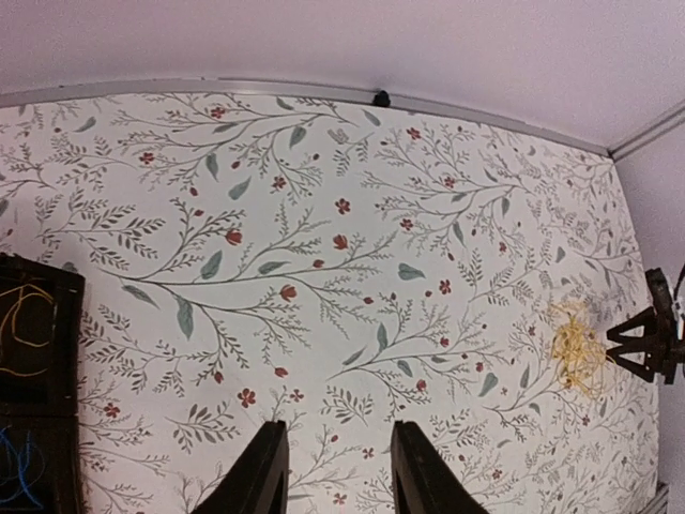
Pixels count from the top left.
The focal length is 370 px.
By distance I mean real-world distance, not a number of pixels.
### Based on this photo, what's the distance between the spot at pixel [48, 178] and the spot at pixel [35, 295]?
127mm

### What's the depth to the spot at pixel [562, 361]?
415mm

### Distance, the spot at pixel [562, 361] to the spot at pixel [155, 459]?
492mm

### Compute the depth of the spot at pixel [48, 178] in camera coordinates.
294mm

